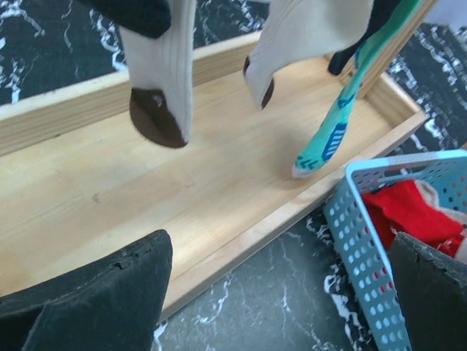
Suppose the gripper grabbed at its current spot and missed the beige sock seen at (159, 57); from the camera's view, was the miss to the right or left of the beige sock seen at (159, 57)?
Right
If a perception system reported the beige sock seen at (159, 57)'s side relative to the gripper in the camera view with left and right swapped by a bug, which side would it report, left or right?
Right
